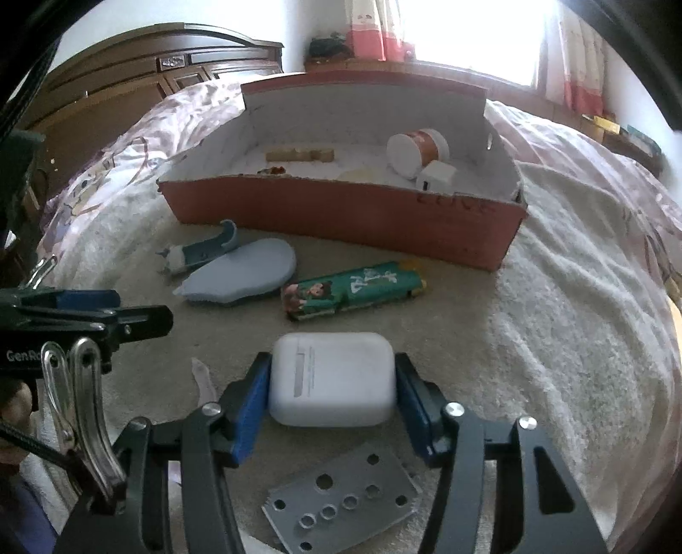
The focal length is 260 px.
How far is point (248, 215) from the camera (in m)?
0.176
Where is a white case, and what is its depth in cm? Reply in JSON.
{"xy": [331, 379], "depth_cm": 9.9}
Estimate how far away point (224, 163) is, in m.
0.255
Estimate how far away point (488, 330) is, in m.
0.124
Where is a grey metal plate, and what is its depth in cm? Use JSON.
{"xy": [341, 503], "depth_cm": 8.1}
